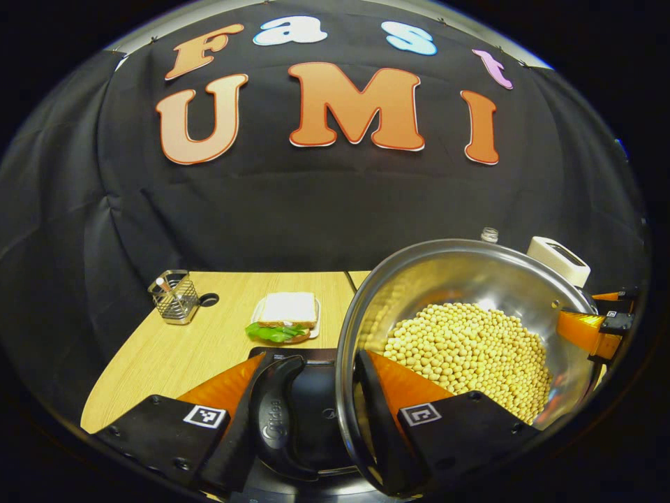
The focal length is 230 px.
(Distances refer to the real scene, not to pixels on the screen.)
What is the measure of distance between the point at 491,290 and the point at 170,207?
80.4 cm

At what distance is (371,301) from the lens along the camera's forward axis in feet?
0.495

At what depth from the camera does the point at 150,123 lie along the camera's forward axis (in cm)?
39.4

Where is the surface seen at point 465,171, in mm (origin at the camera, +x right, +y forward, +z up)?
(383, 522, 255)

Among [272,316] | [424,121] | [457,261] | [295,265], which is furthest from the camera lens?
[295,265]

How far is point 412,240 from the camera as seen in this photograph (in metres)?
0.646

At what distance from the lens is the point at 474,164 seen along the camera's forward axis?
507 millimetres

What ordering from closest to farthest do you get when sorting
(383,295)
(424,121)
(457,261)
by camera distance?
(383,295)
(457,261)
(424,121)

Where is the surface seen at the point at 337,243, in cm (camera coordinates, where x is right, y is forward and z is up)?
(0.8, 64.5, 2.6)

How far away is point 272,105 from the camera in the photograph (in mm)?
437

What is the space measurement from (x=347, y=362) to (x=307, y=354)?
241 millimetres

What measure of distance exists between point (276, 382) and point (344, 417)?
0.042 m

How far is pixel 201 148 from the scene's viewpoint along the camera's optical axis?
46.7 cm

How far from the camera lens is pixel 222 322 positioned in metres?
0.411

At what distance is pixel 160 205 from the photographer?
544 mm

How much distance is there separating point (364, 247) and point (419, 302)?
445 millimetres

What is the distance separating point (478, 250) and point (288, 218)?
49.7cm

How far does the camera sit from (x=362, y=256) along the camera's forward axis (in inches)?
26.31

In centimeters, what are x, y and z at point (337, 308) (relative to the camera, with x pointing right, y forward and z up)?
(0.7, 48.2, -14.3)

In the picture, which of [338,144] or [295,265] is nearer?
[338,144]

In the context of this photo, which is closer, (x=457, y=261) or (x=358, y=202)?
(x=457, y=261)

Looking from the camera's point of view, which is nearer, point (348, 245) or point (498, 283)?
point (498, 283)

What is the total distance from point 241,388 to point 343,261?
0.598 metres
